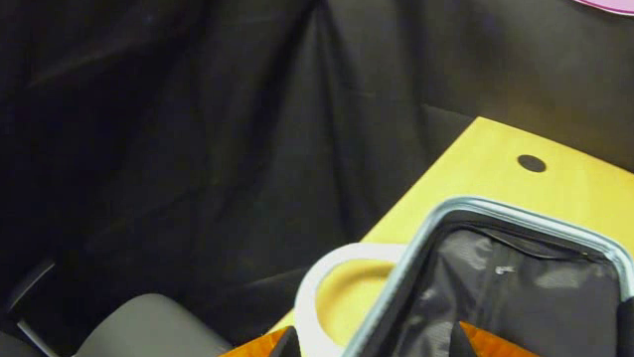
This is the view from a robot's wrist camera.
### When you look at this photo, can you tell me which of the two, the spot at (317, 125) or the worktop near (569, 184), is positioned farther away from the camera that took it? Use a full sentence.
Between the spot at (317, 125) and the worktop near (569, 184), the more distant from the lens is the spot at (317, 125).

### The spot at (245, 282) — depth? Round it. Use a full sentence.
In camera coordinates, the spot at (245, 282) has a depth of 0.83 meters.

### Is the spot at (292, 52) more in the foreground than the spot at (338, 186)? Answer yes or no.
yes

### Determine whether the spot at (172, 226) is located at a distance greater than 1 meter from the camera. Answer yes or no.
no

